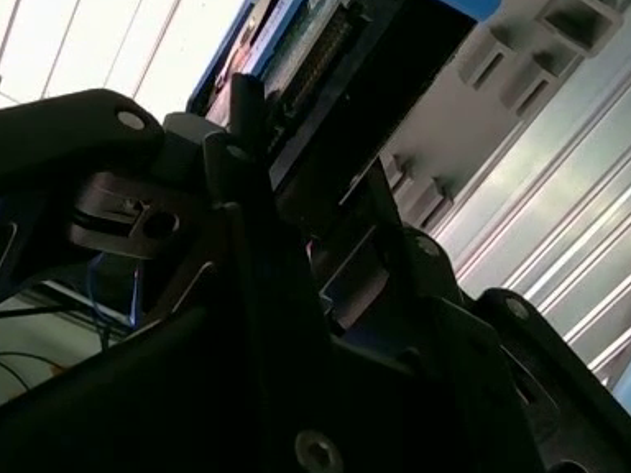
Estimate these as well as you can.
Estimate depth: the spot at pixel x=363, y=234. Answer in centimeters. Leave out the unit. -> 13.8
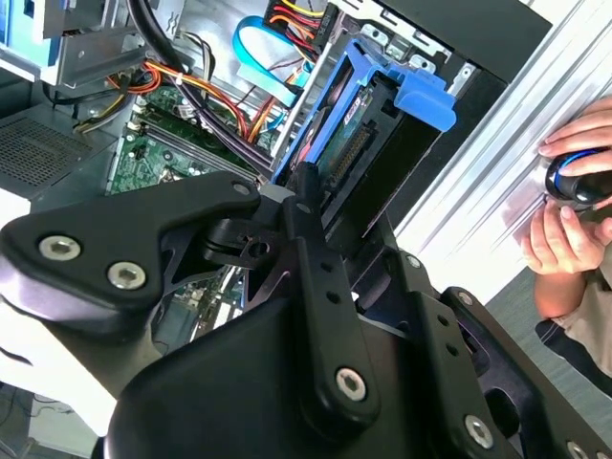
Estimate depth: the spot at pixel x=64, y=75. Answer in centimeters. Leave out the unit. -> 25.1
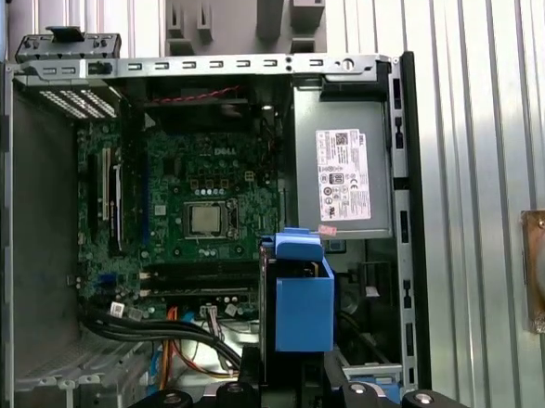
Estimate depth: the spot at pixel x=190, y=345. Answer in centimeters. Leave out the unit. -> 44.5
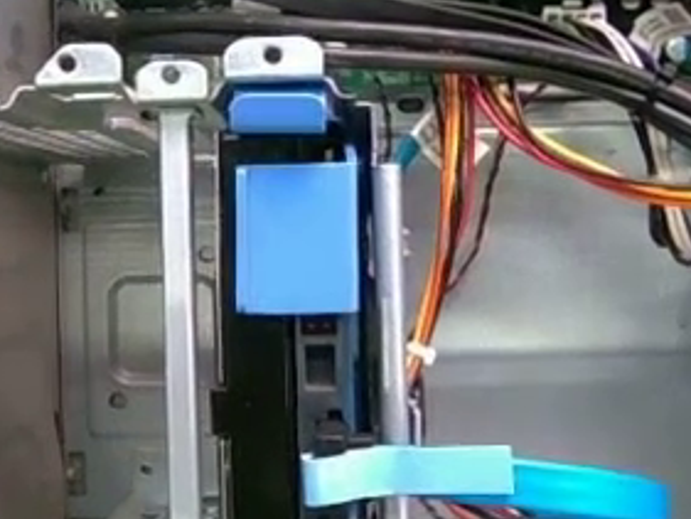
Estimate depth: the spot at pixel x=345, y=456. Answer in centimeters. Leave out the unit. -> 16.3
